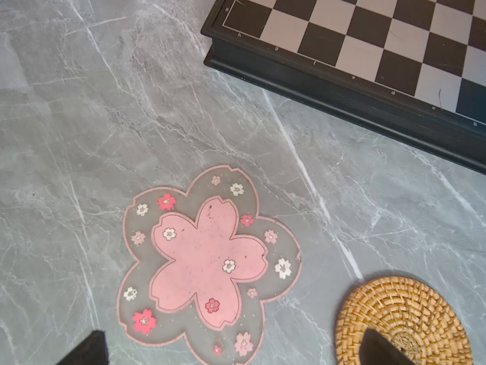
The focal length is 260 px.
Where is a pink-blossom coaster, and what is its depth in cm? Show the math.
Position in the image: (216, 256)
Edges: (124, 233), (288, 290)
Apparent size = √((288 - 124)² + (290 - 233)²) = 174 px
Physical size ≈ 14.6 cm
Distance = focal length · physical size / apparent size = 260 · 14.6 / 174 = 21.8 cm
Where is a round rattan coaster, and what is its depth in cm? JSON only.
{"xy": [394, 305], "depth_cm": 21.0}
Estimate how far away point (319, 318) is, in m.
0.211
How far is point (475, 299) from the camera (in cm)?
21.8
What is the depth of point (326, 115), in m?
0.259
